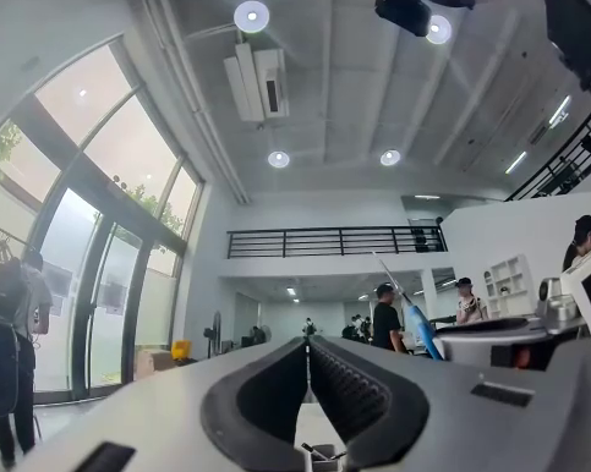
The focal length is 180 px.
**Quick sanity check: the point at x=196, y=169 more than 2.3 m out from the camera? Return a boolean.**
true

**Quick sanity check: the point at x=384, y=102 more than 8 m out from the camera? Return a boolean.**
false

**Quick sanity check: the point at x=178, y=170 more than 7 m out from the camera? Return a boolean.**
false

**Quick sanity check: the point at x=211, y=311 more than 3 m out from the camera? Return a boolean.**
true

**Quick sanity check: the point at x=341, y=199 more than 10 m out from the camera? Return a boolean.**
false

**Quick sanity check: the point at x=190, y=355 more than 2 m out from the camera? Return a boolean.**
true

